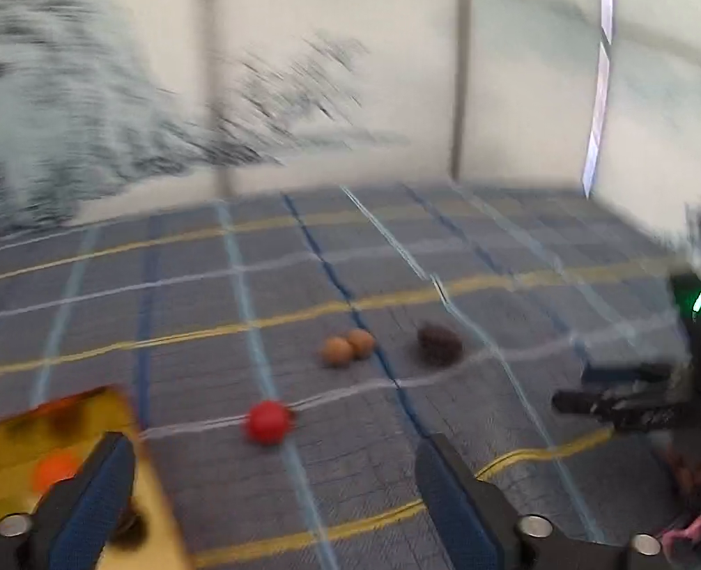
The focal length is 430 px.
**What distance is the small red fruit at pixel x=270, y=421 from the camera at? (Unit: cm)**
I'd say 28.1 cm.

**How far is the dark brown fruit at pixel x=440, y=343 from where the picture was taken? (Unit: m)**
It's about 0.360 m away.

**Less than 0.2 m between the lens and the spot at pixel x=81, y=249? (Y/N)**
N

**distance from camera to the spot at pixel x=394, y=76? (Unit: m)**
0.779 m from the camera.

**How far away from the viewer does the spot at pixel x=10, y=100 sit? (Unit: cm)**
The depth is 50.7 cm.

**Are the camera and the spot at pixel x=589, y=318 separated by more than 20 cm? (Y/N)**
Y

